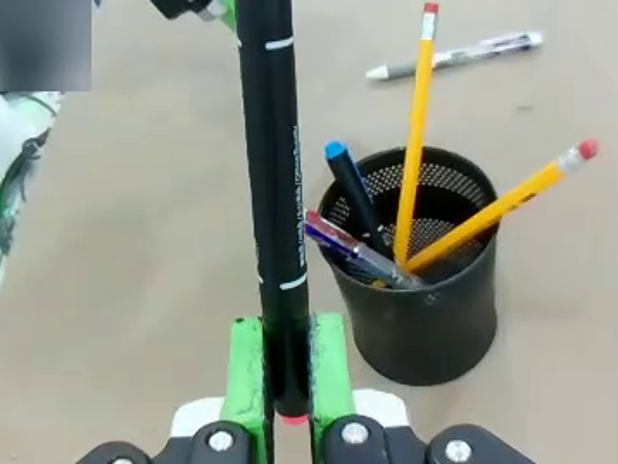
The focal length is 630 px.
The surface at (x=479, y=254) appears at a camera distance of 287 millimetres.
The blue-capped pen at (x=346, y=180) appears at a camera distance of 271 millimetres.
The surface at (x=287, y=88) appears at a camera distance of 106 millimetres.
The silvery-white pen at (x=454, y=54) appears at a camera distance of 463 millimetres.
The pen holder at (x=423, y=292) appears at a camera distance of 256 millimetres.
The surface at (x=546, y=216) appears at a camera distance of 368 millimetres.
